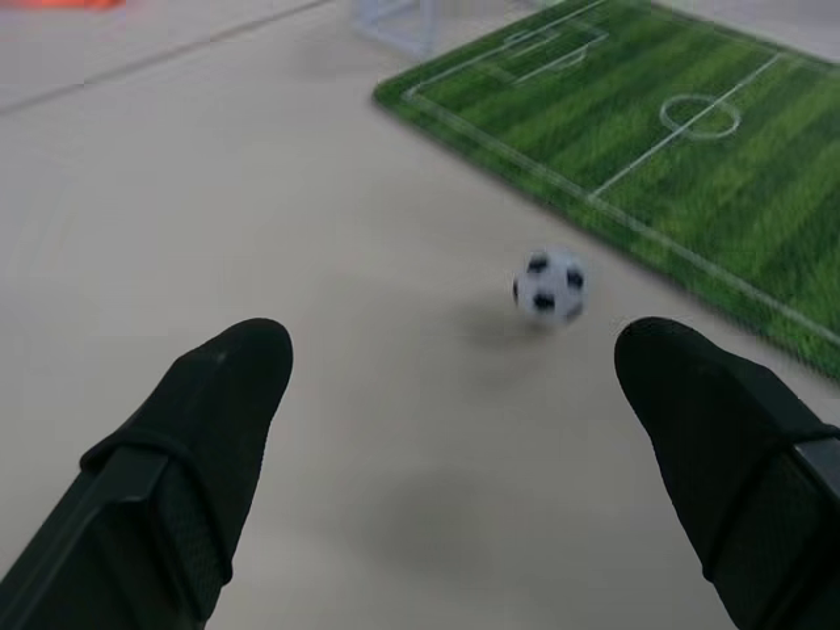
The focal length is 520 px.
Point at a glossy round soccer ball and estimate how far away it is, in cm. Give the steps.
Position in the image: (549, 289)
Endpoints: (513, 286), (587, 286)
Size in the image = 587 − 513 = 74 px
True size ≈ 2.3 cm
Depth = focal length × true size ÷ size in the image = 520 × 2.3 ÷ 74 = 16.2 cm
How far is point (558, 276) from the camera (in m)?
0.162
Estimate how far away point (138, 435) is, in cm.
6.2
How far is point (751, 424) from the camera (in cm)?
6.8
